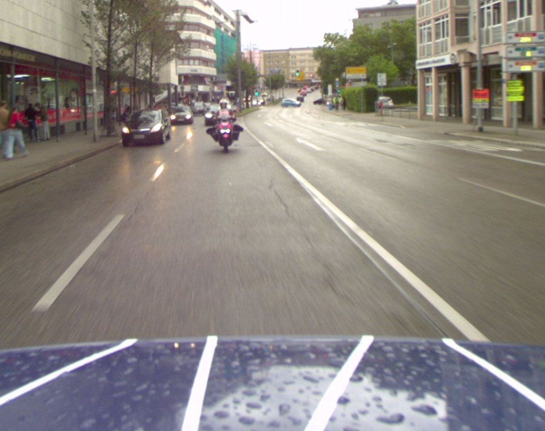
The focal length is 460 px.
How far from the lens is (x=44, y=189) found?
9386 mm

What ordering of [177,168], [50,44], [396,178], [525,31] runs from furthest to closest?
1. [525,31]
2. [50,44]
3. [177,168]
4. [396,178]

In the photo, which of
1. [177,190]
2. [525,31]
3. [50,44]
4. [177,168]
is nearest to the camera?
[177,190]

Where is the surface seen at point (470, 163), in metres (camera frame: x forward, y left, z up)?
(13.63, -5.37, 1.56)

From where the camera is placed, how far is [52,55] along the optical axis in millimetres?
16885

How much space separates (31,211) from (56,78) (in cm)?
1766

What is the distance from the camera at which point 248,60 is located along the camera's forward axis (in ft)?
194

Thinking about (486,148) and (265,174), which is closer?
(265,174)

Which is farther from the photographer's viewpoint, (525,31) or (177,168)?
(525,31)

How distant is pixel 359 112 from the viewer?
169 ft

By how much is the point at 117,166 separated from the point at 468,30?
27.0m

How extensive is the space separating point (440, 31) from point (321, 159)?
21521 mm

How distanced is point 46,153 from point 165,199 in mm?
9285

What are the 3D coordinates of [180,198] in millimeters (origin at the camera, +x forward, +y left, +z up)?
(8101, 1665, 302)

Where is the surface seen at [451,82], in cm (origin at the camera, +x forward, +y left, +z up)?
(3589, -1346, 1028)

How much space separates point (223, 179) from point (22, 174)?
5.12m

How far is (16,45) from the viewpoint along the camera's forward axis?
13.7 metres

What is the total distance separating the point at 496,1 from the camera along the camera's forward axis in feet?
77.9

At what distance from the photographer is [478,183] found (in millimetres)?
10326

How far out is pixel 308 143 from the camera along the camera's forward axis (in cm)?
1896

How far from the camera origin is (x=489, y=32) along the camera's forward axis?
960 inches

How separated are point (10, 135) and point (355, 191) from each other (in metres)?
10.0

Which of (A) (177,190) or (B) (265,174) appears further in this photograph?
(B) (265,174)
